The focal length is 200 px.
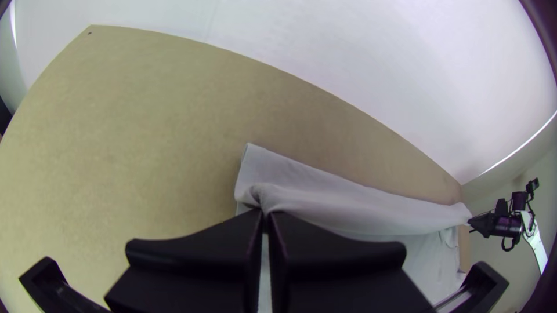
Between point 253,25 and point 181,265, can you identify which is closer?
point 181,265

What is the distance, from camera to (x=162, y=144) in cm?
15.7

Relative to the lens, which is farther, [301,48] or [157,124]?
[301,48]

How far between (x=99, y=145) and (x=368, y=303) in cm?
19.8

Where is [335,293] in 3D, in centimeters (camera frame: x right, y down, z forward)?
(1.5, 2.9, 3.5)

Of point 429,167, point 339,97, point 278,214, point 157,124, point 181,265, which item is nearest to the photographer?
point 181,265

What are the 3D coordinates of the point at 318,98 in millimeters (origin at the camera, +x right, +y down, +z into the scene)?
(75, -87, 274)

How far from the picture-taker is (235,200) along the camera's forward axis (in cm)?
16.3

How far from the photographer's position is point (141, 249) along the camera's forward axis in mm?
37

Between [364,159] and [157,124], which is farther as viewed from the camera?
[364,159]

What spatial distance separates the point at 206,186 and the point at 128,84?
0.456 ft

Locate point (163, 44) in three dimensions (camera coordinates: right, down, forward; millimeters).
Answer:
(-134, -150, 205)

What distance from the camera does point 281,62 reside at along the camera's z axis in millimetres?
268

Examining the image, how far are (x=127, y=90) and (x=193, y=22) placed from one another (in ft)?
0.434

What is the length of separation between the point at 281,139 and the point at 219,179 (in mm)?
82

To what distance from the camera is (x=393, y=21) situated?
0.180 meters

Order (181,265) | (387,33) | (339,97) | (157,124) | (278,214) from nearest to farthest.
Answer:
(181,265)
(278,214)
(157,124)
(387,33)
(339,97)

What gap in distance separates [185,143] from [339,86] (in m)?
0.251

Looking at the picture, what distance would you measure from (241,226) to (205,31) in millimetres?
262

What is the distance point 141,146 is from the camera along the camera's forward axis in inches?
5.81

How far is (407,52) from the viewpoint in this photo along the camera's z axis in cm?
21.4

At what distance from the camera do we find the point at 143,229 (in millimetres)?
122

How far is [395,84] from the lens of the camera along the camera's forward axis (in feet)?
0.889
